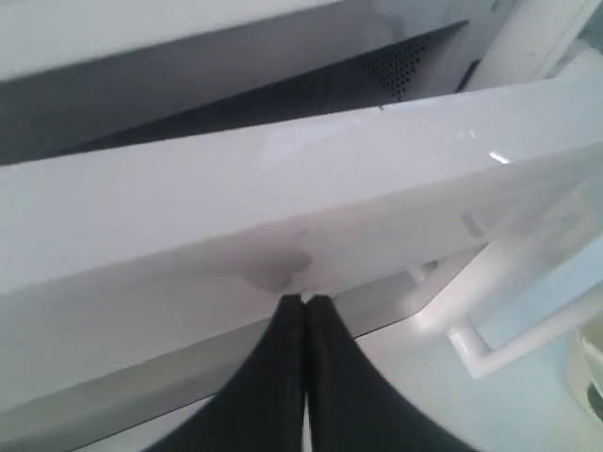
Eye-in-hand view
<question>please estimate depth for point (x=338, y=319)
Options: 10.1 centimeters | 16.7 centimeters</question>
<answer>10.1 centimeters</answer>
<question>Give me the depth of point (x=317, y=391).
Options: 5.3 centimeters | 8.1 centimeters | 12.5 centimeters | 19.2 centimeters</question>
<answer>8.1 centimeters</answer>
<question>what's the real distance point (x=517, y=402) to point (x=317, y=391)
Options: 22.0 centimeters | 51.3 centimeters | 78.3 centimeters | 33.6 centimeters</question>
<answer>33.6 centimeters</answer>
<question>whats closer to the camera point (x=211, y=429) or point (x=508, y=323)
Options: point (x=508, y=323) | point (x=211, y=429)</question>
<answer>point (x=211, y=429)</answer>
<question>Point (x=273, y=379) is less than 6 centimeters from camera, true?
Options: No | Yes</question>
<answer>No</answer>
